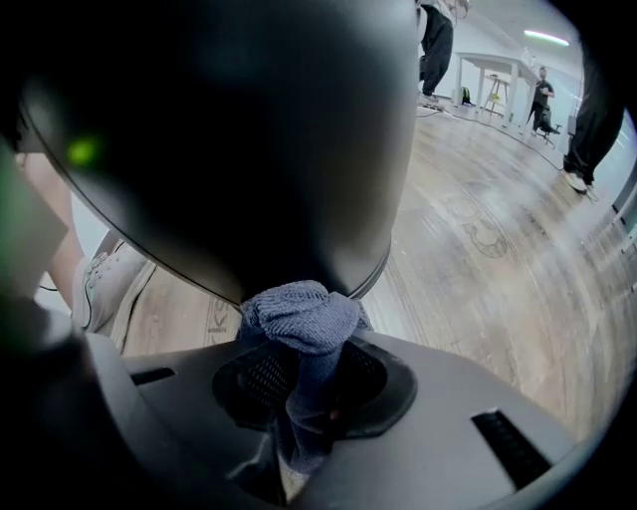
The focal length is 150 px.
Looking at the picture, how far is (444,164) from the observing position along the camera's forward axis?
0.712ft

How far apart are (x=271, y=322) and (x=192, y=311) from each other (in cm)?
15.2

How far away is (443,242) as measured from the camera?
0.134m

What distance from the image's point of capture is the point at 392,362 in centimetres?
5.2

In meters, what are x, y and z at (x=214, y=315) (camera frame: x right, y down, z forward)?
(-0.114, 0.070, 0.144)

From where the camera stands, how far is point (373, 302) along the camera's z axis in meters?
0.120

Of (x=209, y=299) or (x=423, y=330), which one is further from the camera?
(x=209, y=299)

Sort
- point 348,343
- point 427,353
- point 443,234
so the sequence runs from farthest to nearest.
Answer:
point 443,234 > point 348,343 > point 427,353

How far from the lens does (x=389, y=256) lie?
0.140 meters

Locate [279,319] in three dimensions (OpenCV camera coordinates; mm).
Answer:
(-20, 37, 79)

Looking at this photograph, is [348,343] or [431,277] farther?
[431,277]

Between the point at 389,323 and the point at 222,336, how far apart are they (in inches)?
6.30

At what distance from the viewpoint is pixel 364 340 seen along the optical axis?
0.250 ft

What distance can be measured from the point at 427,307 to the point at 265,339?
0.417 ft

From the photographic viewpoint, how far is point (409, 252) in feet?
0.451

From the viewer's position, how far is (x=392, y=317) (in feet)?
0.359

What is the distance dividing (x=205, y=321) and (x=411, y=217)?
27.1 centimetres
